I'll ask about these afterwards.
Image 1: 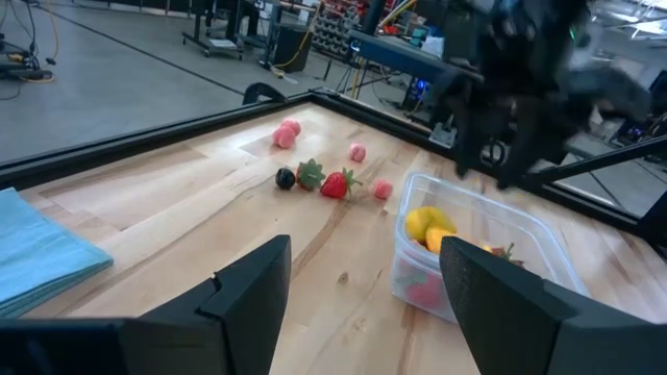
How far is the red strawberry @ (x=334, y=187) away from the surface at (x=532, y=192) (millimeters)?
514 millimeters.
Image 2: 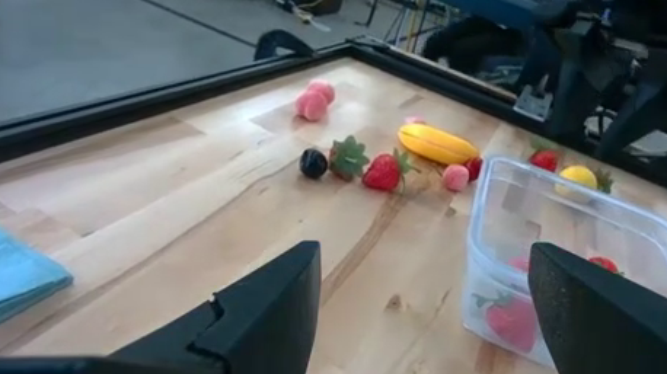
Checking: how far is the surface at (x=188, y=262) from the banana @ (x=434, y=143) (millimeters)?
313 millimeters.
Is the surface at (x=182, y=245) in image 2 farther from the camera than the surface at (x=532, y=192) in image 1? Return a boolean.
False
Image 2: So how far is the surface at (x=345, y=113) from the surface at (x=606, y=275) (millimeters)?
540 millimeters.
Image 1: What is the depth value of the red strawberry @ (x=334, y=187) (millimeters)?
449 millimeters.
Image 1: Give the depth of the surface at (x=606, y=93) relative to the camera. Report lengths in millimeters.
234 millimeters.
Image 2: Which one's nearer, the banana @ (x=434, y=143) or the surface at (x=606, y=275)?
The surface at (x=606, y=275).
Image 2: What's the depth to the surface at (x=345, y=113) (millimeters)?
608 millimeters.
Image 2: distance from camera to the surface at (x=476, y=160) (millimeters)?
522 millimeters.
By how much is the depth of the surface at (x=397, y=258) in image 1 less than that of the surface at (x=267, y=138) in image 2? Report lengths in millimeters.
198 millimeters.
